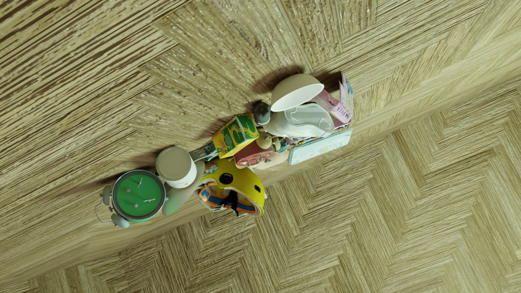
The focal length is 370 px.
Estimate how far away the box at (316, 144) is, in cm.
106.2
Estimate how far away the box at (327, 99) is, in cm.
86.7
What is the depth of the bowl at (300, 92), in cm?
71.9
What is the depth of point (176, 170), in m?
0.833
